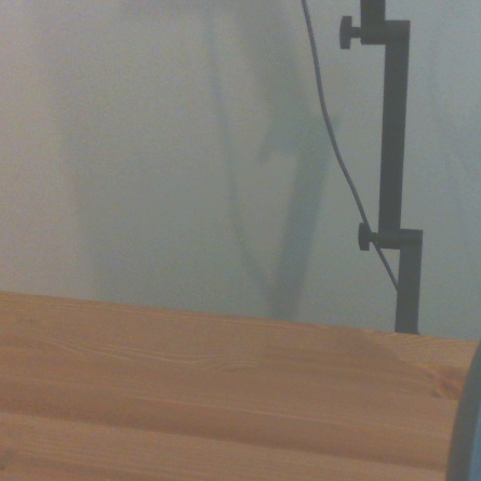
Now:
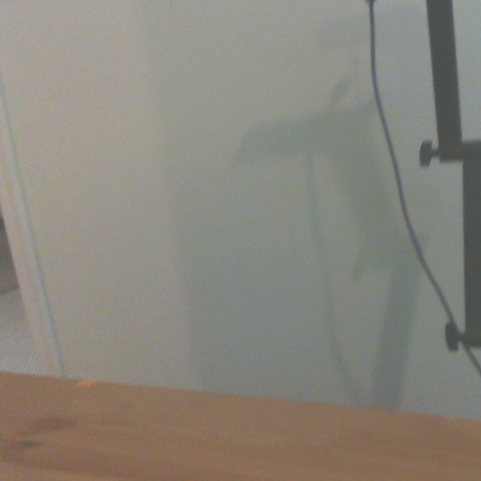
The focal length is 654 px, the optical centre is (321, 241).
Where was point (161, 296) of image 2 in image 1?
[41, 207]
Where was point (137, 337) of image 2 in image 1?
[15, 248]
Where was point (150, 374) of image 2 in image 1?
[33, 285]
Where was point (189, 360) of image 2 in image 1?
[76, 272]
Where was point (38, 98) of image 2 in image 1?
out of view
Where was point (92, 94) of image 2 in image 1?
out of view
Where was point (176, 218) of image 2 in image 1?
[55, 125]
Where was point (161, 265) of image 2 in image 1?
[39, 174]
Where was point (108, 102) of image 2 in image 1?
out of view
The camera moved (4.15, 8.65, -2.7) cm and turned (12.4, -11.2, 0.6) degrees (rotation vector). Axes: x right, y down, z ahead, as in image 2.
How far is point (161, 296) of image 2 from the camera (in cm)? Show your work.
Match in image 1: (41, 207)
Lens distortion: small
Corrected for the turn = (41, 207) rotated by (-12.4, 11.2, -0.6) degrees = (181, 350)
Shift in y = 350 - 296 = 54 px
Pixels from centre = 350 - 241 = 109 px
Depth = (focal length * move down - pixels from centre * move ahead) / shift = (654 * 8.65 - 109 * (-2.7)) / 54 = (5657.1 - (-294.3)) / 54 = 5951.4 / 54 = 110.2 cm
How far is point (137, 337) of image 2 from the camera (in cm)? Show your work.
Match in image 1: (15, 248)
Lens distortion: small
Corrected for the turn = (15, 248) rotated by (-12.4, 11.2, -0.6) degrees = (155, 390)
Shift in y = 390 - 337 = 53 px
Pixels from centre = 390 - 241 = 149 px
Depth = (focal length * move down - pixels from centre * move ahead) / shift = (654 * 8.65 - 149 * (-2.7)) / 53 = (5657.1 - (-402.3)) / 53 = 6059.4 / 53 = 114.3 cm
